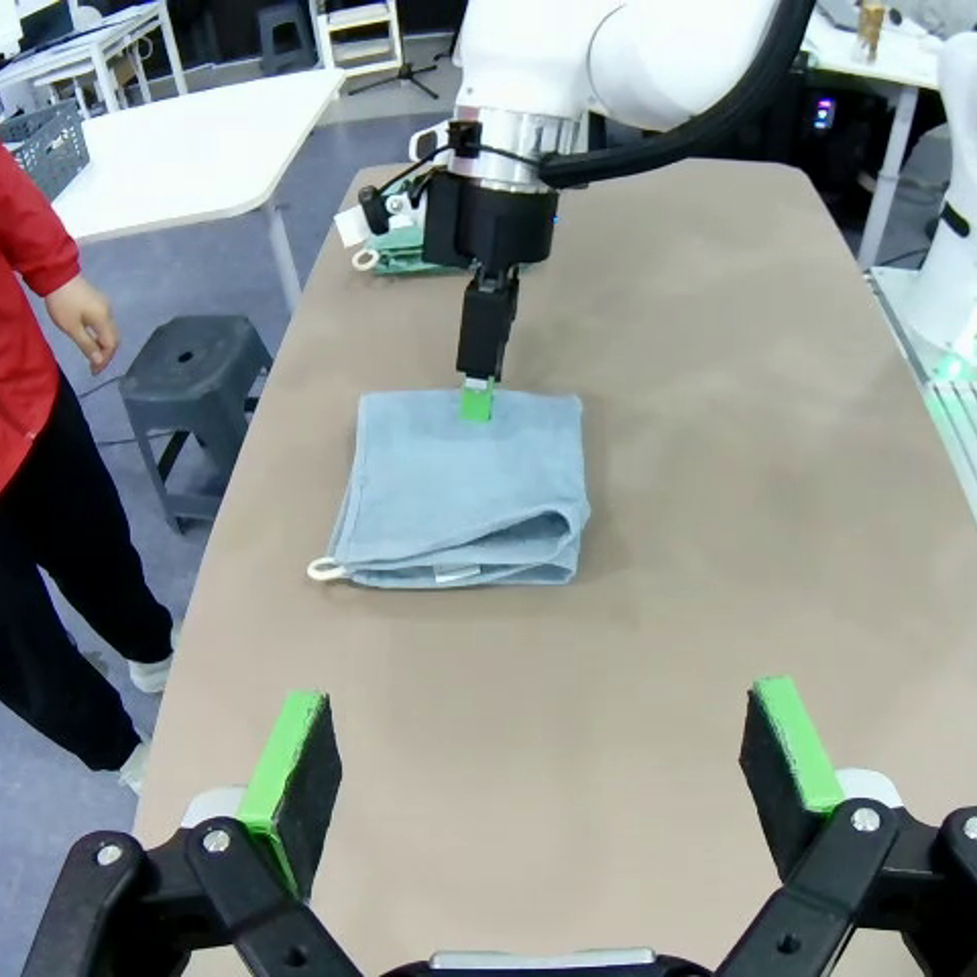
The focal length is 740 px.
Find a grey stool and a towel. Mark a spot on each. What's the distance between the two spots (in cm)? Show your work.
Grey stool: pixel (186, 385), depth ~ 133.0 cm
Towel: pixel (456, 503), depth ~ 54.2 cm
Difference across the image ~ 67.4 cm
Depth difference = 133.0 - 54.2 = 78.8 cm
Straight-line distance = sqrt(difference across the image**2 + depth difference**2) = sqrt(67.4**2 + 78.8**2) = 103.7 cm
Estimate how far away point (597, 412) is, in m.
0.600
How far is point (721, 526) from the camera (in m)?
0.526
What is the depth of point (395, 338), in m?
0.670
